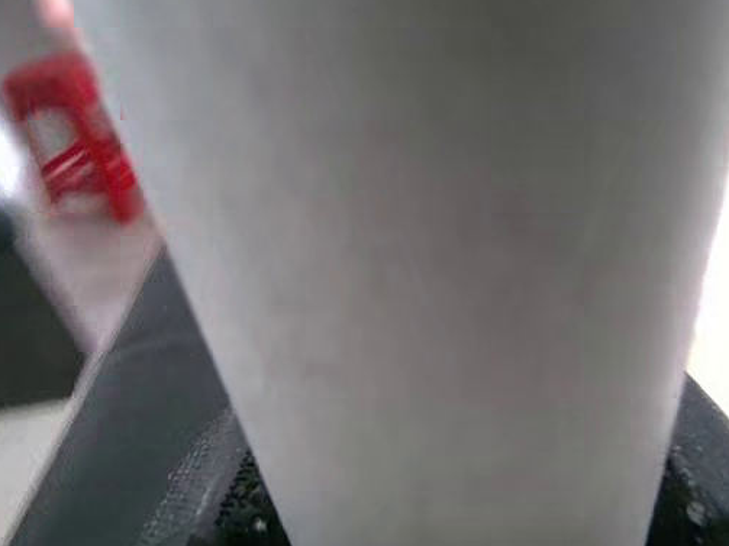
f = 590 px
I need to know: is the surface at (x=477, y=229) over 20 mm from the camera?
Yes.
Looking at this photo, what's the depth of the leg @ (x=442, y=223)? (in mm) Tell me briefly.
The camera is separated from the leg @ (x=442, y=223) by 42 mm.
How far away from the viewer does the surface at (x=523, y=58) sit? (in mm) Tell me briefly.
In this image, the depth of the surface at (x=523, y=58) is roughly 36 mm.
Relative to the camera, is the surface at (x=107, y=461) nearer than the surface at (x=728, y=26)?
No.
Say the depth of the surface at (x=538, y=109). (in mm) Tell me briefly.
In this image, the depth of the surface at (x=538, y=109) is roughly 38 mm.
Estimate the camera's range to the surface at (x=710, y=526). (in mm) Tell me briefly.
Looking through the camera, the surface at (x=710, y=526) is about 55 mm away.
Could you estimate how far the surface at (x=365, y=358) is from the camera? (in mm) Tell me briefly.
Along the camera's viewing axis, the surface at (x=365, y=358) is 49 mm out.
